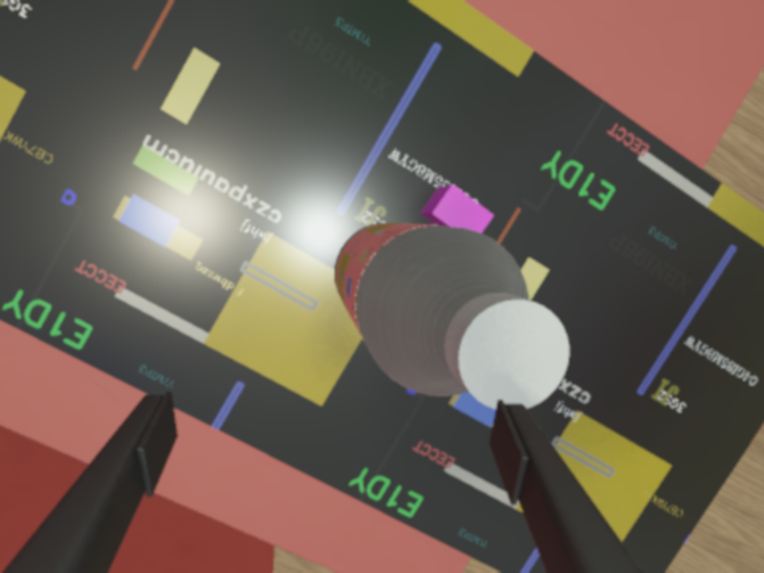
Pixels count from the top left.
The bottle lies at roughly 163 mm from the camera.
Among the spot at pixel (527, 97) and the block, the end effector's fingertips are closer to the block.
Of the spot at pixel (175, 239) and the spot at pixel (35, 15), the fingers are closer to the spot at pixel (175, 239).
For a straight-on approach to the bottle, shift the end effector 28 mm to the right and 1 mm up.
